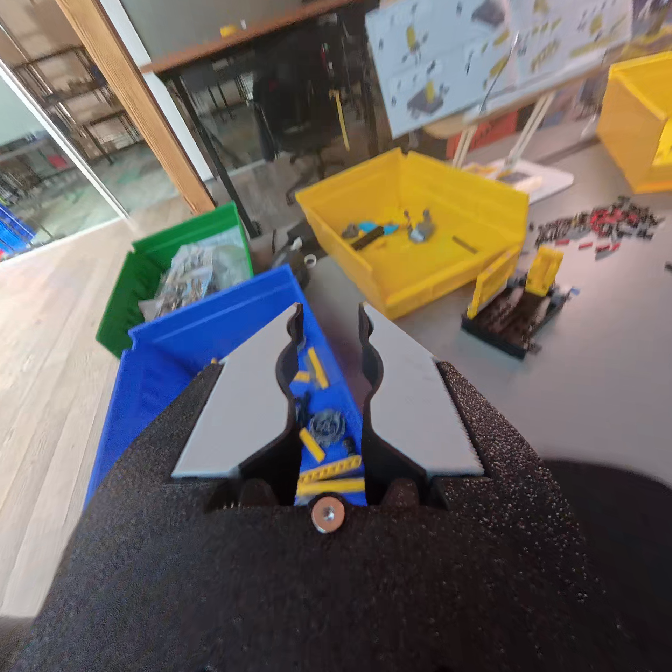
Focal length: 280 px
By what amount is the spot at pixel (71, 247) deeper than the spot at pixel (336, 37), in metres? 1.70m.
How far is the spot at pixel (88, 373) from where the picture was taken, in metres? 1.59m.
what depth is the spot at pixel (254, 55) at
Use metres. 1.34m.
Where along the depth axis is the spot at pixel (148, 460), counting from the camera, in metres? 0.07m.
Quick sanity check: the spot at pixel (481, 406) more than 0.1m out from the camera? No.
Work out how far the spot at pixel (74, 222) is from the camera's viewpoint. Use metres. 3.55m.
